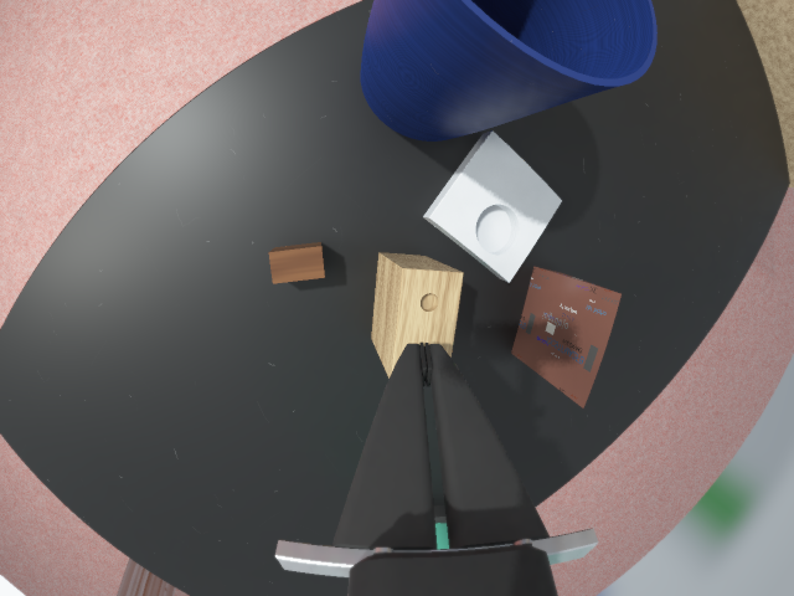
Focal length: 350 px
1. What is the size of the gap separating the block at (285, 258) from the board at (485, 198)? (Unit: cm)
7.6 centimeters.
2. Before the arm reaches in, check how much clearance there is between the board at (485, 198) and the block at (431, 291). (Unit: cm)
2.2 centimeters.
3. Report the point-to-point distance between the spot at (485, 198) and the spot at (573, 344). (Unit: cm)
12.3 centimeters.
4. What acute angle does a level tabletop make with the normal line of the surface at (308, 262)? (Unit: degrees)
90 deg.
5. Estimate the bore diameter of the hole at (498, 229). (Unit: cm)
3.8 centimeters.
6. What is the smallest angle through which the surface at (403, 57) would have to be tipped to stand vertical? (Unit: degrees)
1 deg.
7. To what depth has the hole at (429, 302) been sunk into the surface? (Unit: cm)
0.5 centimeters.
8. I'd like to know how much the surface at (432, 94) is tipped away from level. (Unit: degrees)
89 deg.
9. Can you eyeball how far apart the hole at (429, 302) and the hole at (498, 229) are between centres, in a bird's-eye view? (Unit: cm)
8.1 centimeters.
